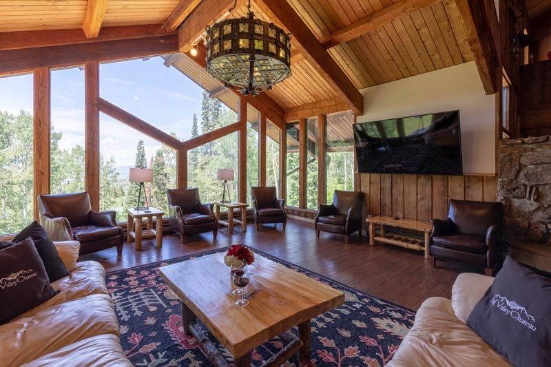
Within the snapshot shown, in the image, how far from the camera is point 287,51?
7.32ft

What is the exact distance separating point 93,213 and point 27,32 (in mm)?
2687

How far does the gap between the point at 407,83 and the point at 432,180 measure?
1753mm

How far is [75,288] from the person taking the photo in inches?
76.4

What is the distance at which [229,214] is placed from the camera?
17.9 feet

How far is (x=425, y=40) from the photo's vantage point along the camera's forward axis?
4.18 metres

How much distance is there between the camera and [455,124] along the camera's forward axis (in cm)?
400

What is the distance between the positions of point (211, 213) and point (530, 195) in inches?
187

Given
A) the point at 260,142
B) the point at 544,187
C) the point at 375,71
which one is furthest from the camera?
the point at 260,142

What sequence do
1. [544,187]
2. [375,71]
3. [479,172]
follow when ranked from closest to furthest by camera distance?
[544,187] < [479,172] < [375,71]

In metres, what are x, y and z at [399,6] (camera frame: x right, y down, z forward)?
(1.57, -2.25, 3.52)

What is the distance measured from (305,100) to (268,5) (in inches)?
122

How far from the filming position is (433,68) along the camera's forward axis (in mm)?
4547

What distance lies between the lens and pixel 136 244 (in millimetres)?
4336

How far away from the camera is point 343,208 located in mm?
5352

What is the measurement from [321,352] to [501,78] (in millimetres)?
4461

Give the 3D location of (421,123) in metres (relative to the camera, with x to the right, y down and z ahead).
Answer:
(2.31, -0.94, 4.36)

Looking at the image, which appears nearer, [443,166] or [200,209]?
[443,166]

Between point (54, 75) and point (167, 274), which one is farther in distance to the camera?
point (54, 75)

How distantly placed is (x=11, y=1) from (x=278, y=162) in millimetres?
5338

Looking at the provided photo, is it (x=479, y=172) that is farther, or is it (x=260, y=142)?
(x=260, y=142)

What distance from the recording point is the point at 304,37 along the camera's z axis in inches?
161

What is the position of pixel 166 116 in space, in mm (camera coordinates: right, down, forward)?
(-2215, -1356, 5617)
